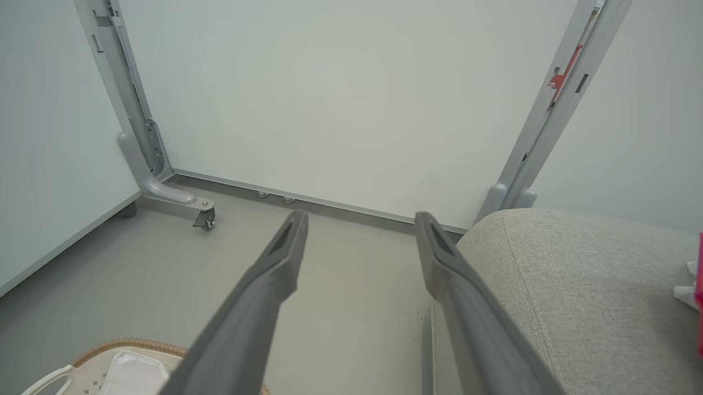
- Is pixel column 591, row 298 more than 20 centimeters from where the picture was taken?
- yes
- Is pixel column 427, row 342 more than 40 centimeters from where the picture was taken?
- yes
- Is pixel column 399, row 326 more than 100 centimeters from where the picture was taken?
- no
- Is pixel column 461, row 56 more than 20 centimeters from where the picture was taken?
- yes
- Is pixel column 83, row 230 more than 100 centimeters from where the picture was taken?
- no
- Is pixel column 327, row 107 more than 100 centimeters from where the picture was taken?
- no
